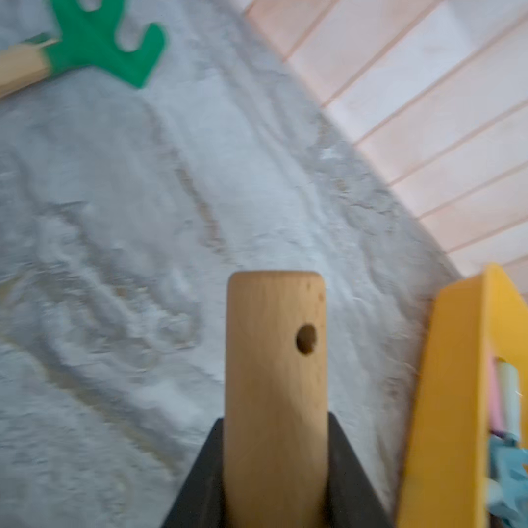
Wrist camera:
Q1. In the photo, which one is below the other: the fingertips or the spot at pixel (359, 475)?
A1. the spot at pixel (359, 475)

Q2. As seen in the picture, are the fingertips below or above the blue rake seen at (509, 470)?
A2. above

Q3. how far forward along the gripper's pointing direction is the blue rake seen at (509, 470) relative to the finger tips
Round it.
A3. around 0.12 m

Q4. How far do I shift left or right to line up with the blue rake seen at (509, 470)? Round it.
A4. 0.22 m to the right

